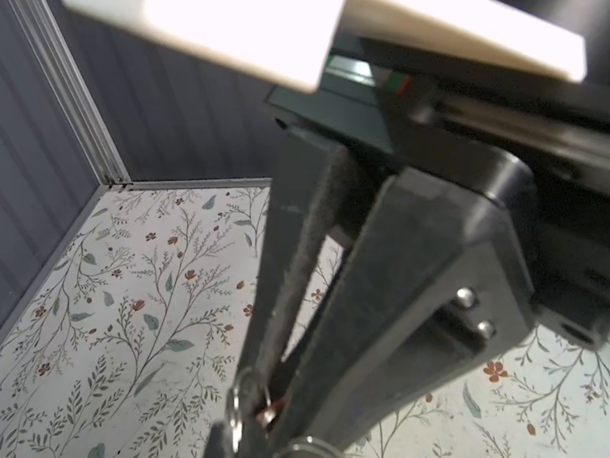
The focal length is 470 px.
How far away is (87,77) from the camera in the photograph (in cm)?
70.7

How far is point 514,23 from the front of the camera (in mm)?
85

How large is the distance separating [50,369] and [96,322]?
0.071m

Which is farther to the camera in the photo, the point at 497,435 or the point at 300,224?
the point at 497,435

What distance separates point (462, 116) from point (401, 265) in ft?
0.112

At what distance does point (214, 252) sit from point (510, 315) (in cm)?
53.2

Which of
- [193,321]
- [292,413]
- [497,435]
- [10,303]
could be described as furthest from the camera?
[10,303]

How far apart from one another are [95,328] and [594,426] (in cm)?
50.9

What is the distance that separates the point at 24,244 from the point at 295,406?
0.678m

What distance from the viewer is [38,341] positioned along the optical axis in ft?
1.862

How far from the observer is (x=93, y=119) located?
0.747 meters

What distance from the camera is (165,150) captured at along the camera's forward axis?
78.7 cm

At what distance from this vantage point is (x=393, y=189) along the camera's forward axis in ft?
0.341

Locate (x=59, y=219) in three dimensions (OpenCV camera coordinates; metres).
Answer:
(-0.404, -0.013, 0.720)

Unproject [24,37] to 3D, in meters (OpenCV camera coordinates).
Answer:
(-0.423, -0.269, 0.629)

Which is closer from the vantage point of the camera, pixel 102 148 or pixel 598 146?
pixel 598 146

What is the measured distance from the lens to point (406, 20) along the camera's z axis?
0.234ft

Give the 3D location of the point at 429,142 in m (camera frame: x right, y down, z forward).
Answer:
(0.026, -0.018, 0.105)

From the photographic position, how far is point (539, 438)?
16.92 inches

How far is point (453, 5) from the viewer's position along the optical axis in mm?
72

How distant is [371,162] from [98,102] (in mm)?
742

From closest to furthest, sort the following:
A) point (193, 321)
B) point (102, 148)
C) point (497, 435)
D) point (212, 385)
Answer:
point (497, 435)
point (212, 385)
point (193, 321)
point (102, 148)

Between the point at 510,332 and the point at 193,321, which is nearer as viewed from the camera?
the point at 510,332
